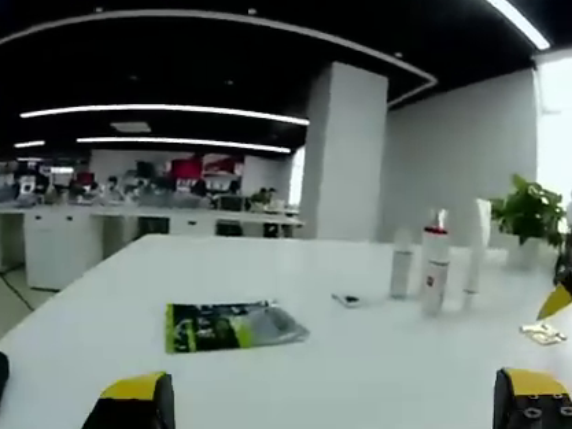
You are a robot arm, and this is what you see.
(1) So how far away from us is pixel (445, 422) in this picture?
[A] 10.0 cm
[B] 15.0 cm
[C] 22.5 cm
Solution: B
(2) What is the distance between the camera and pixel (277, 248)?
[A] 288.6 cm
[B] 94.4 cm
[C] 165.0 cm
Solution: B
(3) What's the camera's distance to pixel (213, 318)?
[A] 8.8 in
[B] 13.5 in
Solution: B
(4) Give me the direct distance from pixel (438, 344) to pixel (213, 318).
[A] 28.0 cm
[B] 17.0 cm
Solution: A
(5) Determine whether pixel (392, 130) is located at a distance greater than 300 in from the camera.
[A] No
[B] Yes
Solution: A
